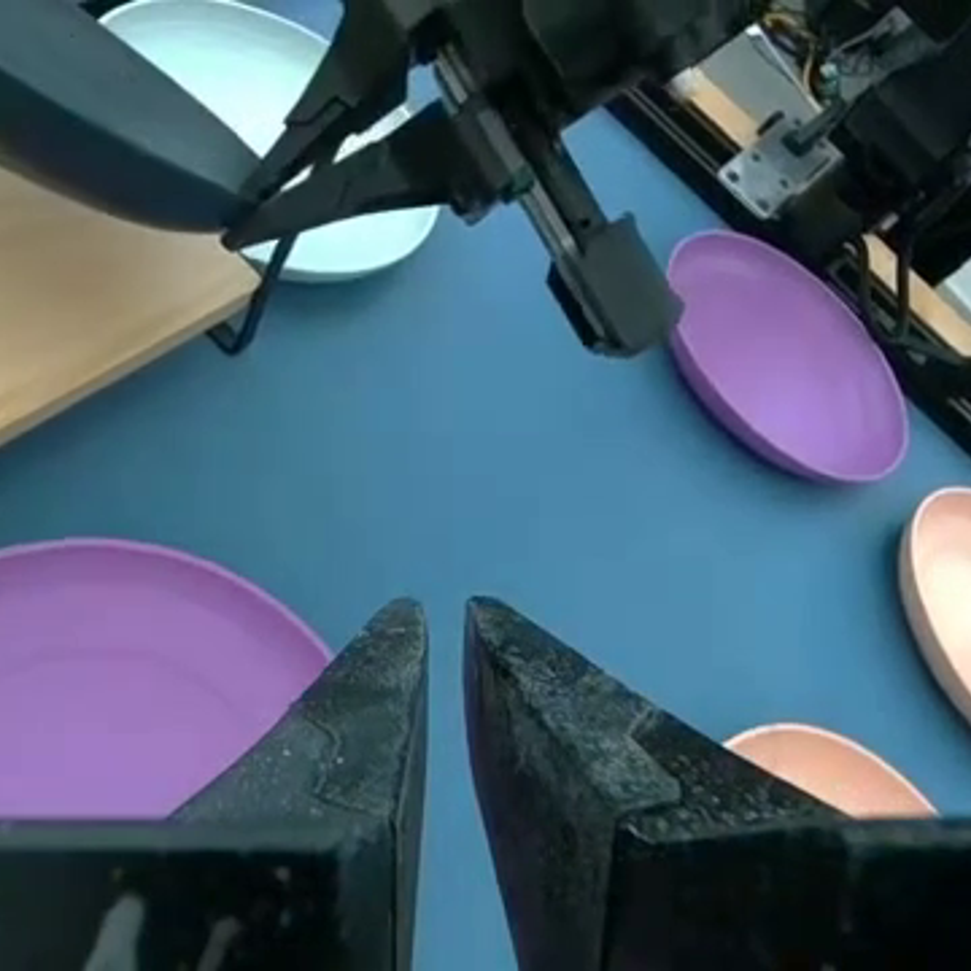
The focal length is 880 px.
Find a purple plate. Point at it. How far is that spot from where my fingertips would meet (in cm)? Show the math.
Where the fingertips would meet: at (455, 646), depth ~ 11.0 cm
Purple plate: at (783, 365), depth ~ 57.7 cm
Forward = object depth - fingertip depth = 57.7 - 11.0 = 46.7 cm
Right of the fingertips ~ 26.1 cm
Down from the fingertips ~ -10.4 cm
Total distance = sqrt(forward**2 + right**2 + down**2) = sqrt(46.7**2 + 26.1**2 + (-10.4)**2) = 54.5 cm
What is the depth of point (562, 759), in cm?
6.8
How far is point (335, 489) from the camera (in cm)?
38.3
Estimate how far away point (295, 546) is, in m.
0.361
